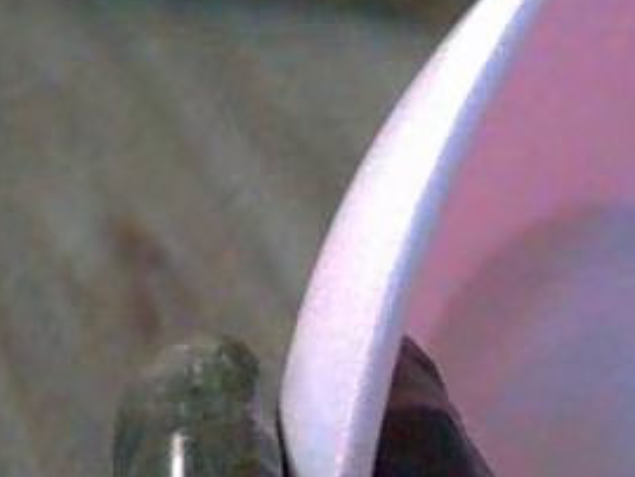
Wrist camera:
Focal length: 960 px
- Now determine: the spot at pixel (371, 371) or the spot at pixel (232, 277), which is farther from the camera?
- the spot at pixel (232, 277)
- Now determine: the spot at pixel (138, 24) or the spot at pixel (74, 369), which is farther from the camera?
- the spot at pixel (138, 24)
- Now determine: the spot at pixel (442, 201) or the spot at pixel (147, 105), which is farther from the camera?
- the spot at pixel (147, 105)
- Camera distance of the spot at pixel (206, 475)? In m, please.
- 0.065 meters
